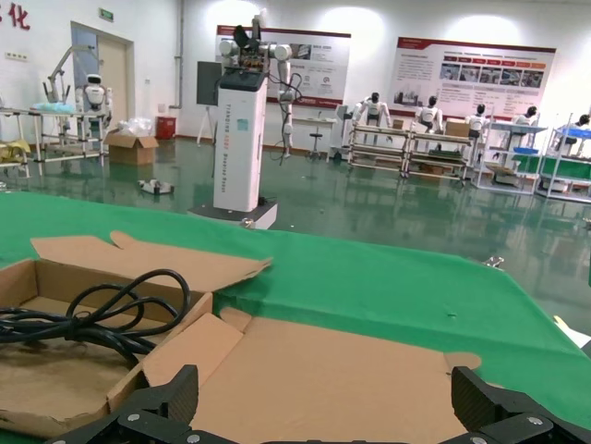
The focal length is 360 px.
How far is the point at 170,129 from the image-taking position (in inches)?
268.59

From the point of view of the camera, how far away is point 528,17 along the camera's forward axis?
570.1 cm

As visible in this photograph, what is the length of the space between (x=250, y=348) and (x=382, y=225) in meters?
3.373

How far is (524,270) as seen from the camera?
287.1cm

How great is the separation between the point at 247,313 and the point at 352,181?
4996 millimetres

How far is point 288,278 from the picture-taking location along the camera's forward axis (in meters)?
0.591

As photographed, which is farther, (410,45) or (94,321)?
(410,45)

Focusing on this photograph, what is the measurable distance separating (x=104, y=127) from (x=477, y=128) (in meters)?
5.643

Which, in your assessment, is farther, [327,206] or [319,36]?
[319,36]

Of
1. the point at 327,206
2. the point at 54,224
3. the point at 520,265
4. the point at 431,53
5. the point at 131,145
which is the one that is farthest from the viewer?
the point at 431,53

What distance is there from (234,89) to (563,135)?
200.49 inches

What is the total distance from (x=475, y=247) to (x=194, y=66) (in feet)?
19.022

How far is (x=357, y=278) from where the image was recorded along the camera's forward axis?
618mm

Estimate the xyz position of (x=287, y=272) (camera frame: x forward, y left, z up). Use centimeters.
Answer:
(61.4, 1.7, -8.1)

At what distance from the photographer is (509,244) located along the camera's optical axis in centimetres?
340.8

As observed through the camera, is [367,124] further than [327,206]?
Yes

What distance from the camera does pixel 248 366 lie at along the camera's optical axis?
0.365 meters

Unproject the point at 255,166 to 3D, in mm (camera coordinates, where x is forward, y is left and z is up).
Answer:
(2686, 313, 431)

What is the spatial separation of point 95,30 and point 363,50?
433.5cm

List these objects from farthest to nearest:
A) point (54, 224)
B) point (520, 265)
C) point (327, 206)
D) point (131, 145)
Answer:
point (131, 145) → point (327, 206) → point (520, 265) → point (54, 224)

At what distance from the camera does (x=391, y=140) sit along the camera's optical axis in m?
6.161

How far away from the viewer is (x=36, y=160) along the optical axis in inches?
170.91

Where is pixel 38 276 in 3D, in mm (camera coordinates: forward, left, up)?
(471, 341, -68)
